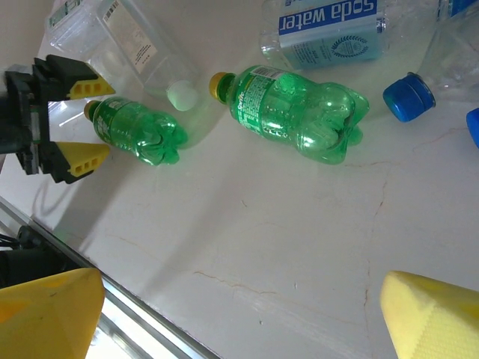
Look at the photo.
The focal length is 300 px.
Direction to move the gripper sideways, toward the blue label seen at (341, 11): right.
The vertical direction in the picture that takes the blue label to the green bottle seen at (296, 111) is down.
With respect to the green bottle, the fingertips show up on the left side of the frame.
